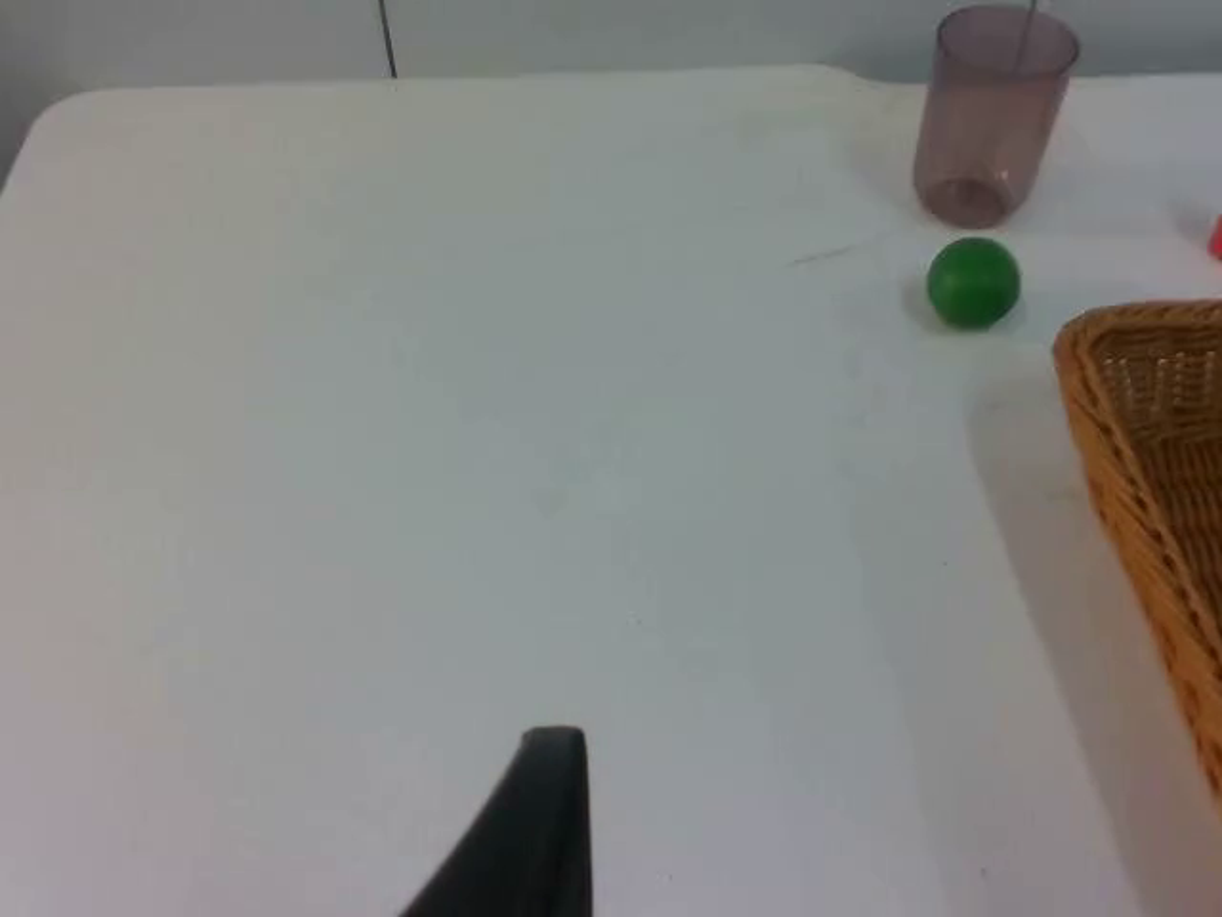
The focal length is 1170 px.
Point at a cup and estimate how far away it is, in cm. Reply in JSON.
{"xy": [1003, 62], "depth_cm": 63.8}
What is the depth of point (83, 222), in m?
0.68
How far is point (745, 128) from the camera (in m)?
0.74
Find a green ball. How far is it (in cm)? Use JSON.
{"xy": [974, 272], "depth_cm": 58.6}
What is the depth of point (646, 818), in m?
0.42
